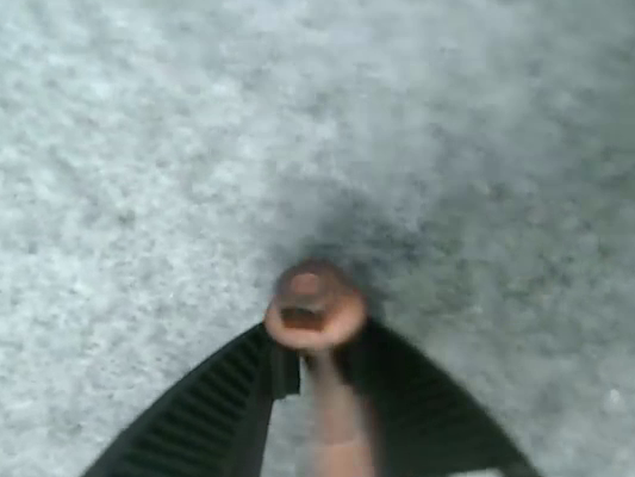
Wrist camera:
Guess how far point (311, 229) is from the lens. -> Maybe 0.109 metres.
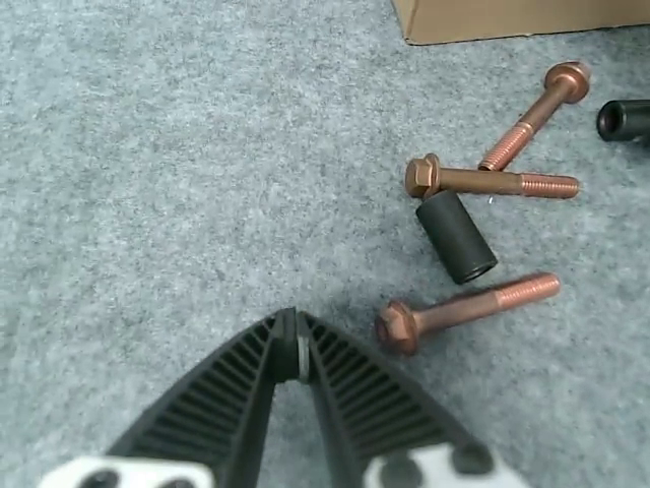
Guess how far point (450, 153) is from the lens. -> Maybe 0.211 metres.
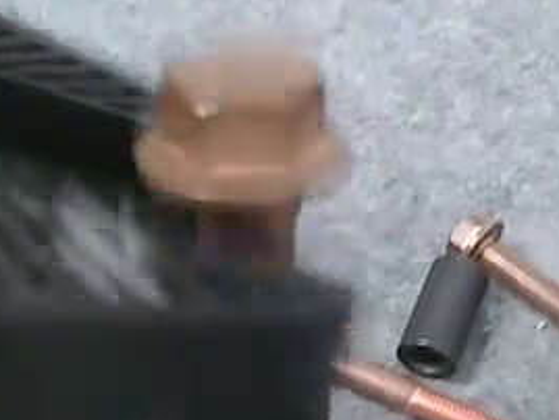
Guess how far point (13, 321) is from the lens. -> Maybe 0.072 metres.
